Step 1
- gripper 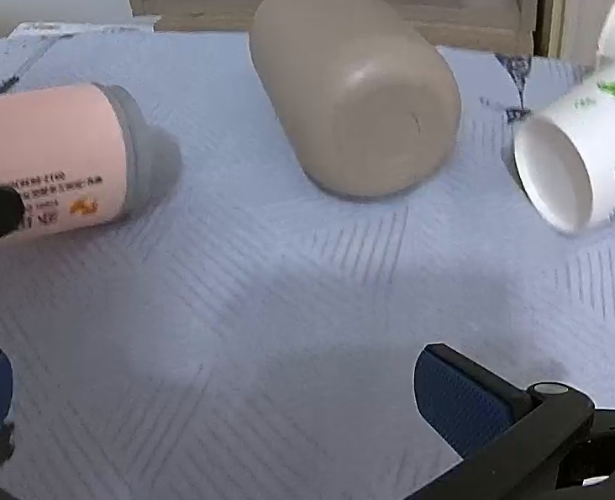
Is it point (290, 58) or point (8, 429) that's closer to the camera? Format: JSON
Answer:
{"result": "point (8, 429)"}
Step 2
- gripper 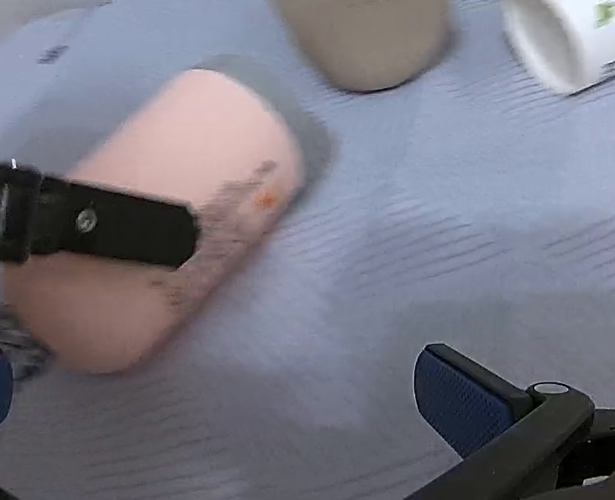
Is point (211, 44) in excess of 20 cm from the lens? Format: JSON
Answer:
{"result": true}
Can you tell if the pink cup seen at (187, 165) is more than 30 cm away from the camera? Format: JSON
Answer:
{"result": false}
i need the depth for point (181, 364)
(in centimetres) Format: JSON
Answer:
{"result_cm": 20.2}
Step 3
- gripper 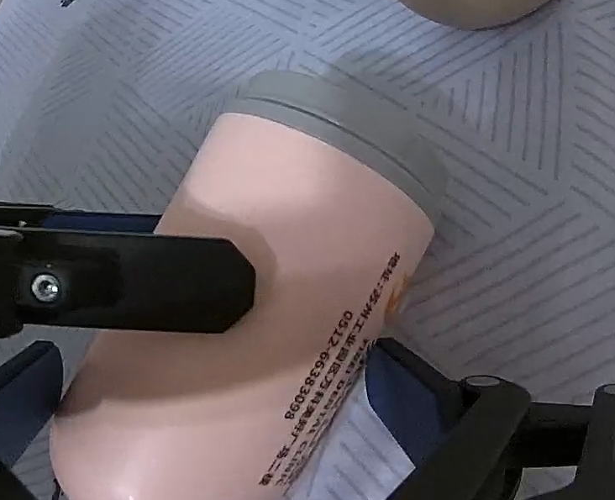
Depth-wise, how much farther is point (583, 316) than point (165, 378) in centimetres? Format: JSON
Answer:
{"result_cm": 2.3}
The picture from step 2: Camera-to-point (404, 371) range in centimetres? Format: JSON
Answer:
{"result_cm": 18.1}
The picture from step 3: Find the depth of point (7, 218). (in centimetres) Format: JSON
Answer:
{"result_cm": 17.3}
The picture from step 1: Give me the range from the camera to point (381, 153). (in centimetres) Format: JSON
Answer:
{"result_cm": 25.2}
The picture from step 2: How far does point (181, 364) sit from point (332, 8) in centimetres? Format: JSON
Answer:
{"result_cm": 15.5}
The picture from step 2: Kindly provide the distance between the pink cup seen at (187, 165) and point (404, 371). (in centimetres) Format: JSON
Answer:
{"result_cm": 9.1}
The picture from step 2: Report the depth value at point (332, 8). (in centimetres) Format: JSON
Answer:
{"result_cm": 24.8}
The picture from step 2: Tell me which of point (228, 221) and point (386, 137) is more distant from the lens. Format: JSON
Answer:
{"result": "point (386, 137)"}
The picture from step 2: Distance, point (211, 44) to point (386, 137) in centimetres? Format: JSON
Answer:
{"result_cm": 15.8}
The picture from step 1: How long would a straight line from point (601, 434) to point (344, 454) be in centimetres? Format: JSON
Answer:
{"result_cm": 11.1}
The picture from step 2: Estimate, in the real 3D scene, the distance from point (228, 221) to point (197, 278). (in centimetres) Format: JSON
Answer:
{"result_cm": 2.1}
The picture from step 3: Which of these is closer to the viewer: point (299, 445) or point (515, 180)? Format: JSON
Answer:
{"result": "point (299, 445)"}
